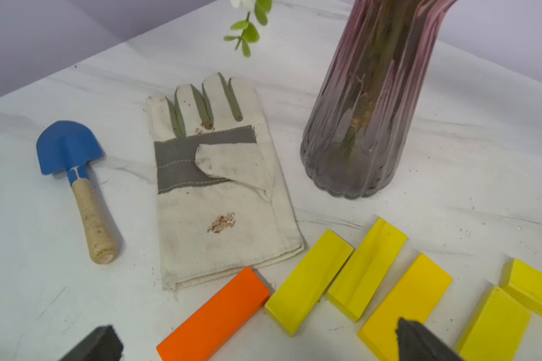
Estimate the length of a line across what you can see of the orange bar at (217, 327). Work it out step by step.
Physical size ≈ 3.1 cm
Opposite edges: (199, 308), (228, 339)
Apparent size = √((228 - 199)² + (339 - 308)²) = 42 px
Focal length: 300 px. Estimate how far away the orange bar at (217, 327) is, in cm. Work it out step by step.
Distance = focal length × physical size / apparent size = 300 × 3.1 / 42 = 22.1 cm
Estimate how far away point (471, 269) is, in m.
0.28
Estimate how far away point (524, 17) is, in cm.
42.7
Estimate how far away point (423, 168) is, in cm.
34.9
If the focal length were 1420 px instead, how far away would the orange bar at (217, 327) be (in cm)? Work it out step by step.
Distance = focal length × physical size / apparent size = 1420 × 3.1 / 42 = 104.8 cm
